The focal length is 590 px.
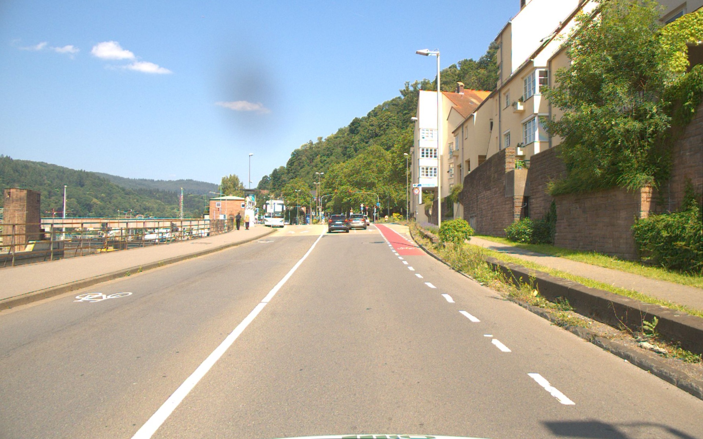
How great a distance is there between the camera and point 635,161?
16238 millimetres

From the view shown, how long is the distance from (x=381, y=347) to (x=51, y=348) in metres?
3.90

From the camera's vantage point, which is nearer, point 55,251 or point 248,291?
point 248,291

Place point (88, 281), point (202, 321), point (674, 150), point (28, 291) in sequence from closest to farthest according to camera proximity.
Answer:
1. point (202, 321)
2. point (28, 291)
3. point (88, 281)
4. point (674, 150)

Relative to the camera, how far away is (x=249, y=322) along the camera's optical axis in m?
8.62

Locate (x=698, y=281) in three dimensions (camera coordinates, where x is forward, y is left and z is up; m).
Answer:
(11.20, -6.46, -1.18)

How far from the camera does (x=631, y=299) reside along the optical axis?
318 inches

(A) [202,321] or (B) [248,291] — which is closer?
(A) [202,321]

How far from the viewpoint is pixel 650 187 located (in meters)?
15.7

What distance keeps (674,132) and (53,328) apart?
15.0m

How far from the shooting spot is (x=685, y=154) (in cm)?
1508

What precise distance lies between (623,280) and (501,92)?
32506 millimetres

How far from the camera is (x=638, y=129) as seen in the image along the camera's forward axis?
593 inches

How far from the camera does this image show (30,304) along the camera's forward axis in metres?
10.9

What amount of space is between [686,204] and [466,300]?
7.33 meters

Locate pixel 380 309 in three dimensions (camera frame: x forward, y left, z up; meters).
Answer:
(9.78, -0.39, -1.48)

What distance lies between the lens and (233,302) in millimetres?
10467

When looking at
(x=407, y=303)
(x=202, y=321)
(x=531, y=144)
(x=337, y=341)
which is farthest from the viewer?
(x=531, y=144)

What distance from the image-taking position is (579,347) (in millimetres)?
7290

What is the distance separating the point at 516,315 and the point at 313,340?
385cm

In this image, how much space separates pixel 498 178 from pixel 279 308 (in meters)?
22.7

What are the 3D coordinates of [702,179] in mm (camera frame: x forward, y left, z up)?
(14388, -8402, 859)

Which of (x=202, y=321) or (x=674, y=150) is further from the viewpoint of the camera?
(x=674, y=150)
